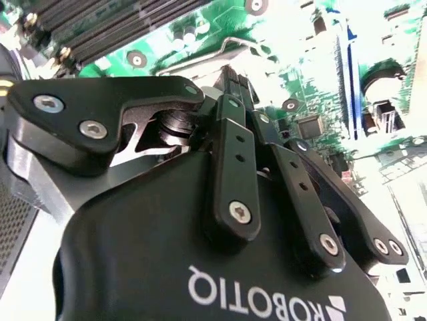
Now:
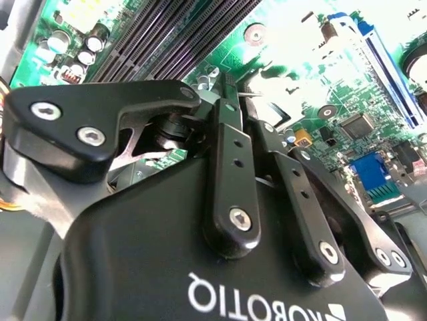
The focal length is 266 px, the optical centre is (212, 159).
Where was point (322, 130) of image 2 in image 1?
[281, 121]
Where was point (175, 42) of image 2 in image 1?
out of view
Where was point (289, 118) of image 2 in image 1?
[257, 100]
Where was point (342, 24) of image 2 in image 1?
[335, 21]
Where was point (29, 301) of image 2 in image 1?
out of view
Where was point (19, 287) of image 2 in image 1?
out of view
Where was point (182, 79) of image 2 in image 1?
[169, 23]
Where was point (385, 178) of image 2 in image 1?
hidden
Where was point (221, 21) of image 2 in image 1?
out of view
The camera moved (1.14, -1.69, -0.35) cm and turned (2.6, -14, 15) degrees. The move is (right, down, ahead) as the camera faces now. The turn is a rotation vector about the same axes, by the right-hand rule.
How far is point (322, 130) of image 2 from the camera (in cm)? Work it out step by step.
In image 1: (281, 121)
Lens distortion: small
With the camera's turn undone = (281, 121) rotated by (-2.6, 14, -15) degrees = (343, 103)
Shift in y = 103 − 130 = -27 px
Pixels from centre = 103 − 159 = -56 px
Depth = (focal length × move down − pixels from centre × move ahead) ÷ shift = (266 × (-1.69) − (-56) × (-0.35)) ÷ (-27) = (-449.54 − 19.6) ÷ (-27) = -469.14 ÷ (-27) = 17.4 cm
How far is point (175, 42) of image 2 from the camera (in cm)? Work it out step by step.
In image 1: out of view, so can't triangulate
Depth by eye ≈ 13.0 cm
